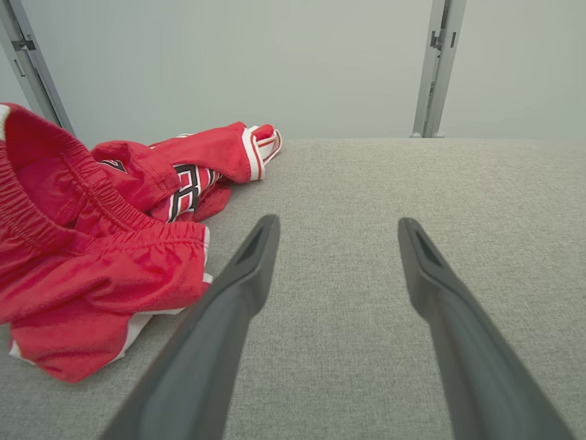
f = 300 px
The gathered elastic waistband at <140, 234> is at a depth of 214 mm.
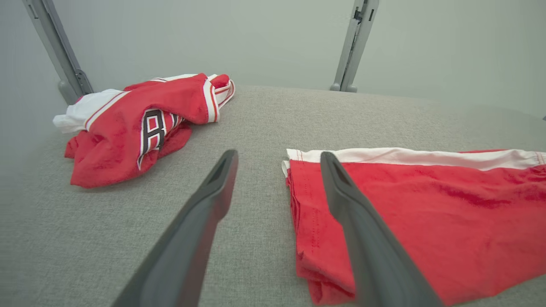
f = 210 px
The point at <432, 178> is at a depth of 218 mm.
